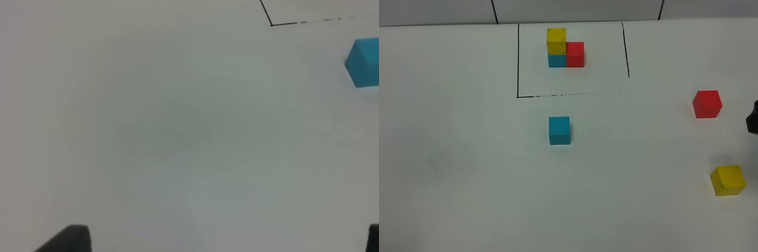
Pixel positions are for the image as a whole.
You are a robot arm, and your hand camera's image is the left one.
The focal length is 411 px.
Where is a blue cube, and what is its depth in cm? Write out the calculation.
Pixel: (372, 61)
Edges: (369, 38), (375, 86)
Size in the image = √((375 − 369)² + (86 − 38)²) = 48 px
Real size ≈ 5.3 cm
Depth = focal length × real size / size in the image = 411 × 5.3 / 48 = 45.4 cm
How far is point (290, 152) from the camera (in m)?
0.407
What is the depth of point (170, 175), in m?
0.378
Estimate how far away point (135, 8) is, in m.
0.503
